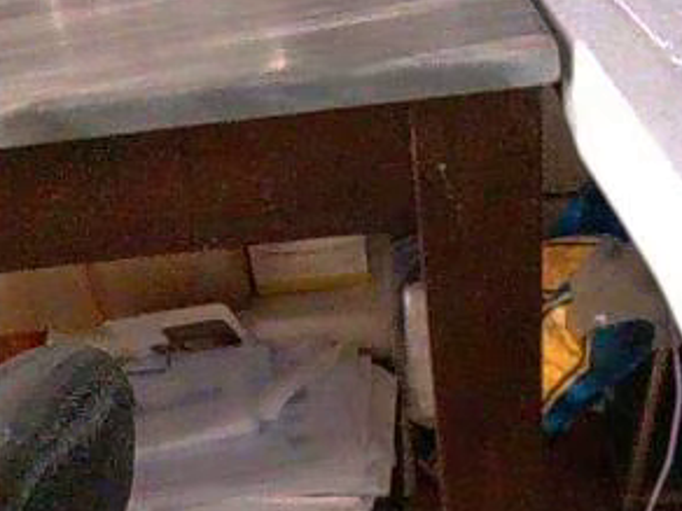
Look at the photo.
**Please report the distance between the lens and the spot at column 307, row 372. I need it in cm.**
That's 97.3 cm.

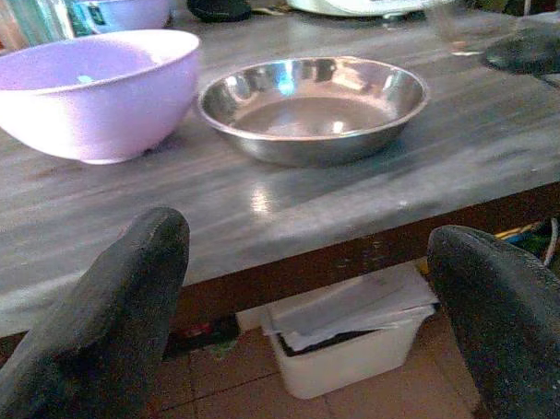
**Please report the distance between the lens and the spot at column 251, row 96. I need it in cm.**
That's 28.9 cm.

